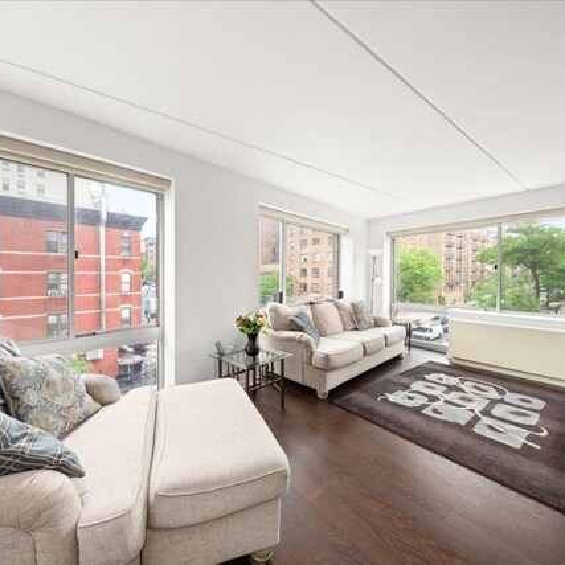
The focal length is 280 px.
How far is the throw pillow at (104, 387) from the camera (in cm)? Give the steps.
Edge pixels: (86, 389), (120, 389)
Actual size ≈ 20.4 cm
Size in the image = 120 − 86 = 34 px
Depth = focal length × actual size ÷ size in the image = 280 × 20.4 ÷ 34 = 168.0 cm
